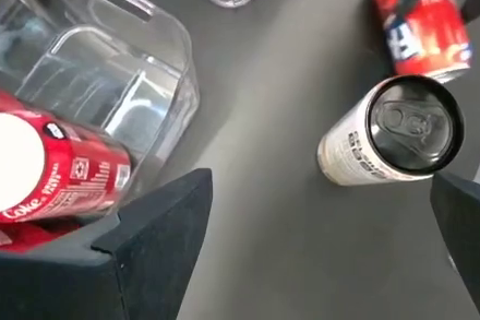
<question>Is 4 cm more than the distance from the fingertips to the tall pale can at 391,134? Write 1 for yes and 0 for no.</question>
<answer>0</answer>
